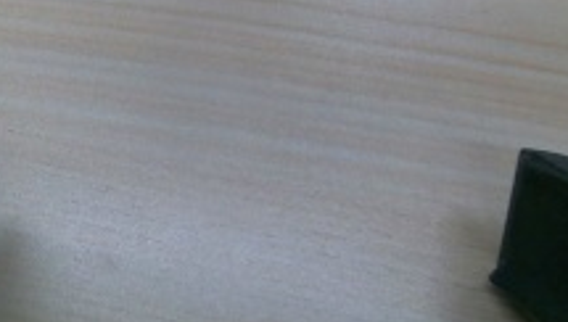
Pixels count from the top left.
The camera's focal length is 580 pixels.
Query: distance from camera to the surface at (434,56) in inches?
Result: Estimated at 5.5 inches.
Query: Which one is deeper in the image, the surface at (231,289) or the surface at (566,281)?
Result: The more distant is the surface at (231,289).
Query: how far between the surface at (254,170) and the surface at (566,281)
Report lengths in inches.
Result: Straight line: 2.3 inches.
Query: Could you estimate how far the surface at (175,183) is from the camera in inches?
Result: About 4.6 inches from the camera.
